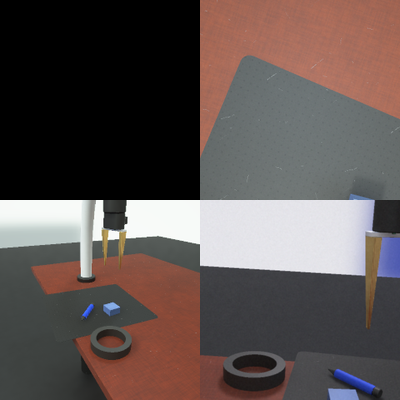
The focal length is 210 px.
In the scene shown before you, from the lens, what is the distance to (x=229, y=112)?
277 millimetres

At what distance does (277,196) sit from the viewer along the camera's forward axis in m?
0.253

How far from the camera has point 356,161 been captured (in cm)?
25.4

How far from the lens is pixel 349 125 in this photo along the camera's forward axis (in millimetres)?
263

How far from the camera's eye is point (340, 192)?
24.8 cm

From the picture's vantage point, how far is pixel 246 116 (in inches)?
10.81

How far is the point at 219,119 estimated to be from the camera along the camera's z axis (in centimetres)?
27.6

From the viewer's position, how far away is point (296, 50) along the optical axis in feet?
0.935

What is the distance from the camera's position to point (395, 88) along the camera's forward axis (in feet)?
0.877
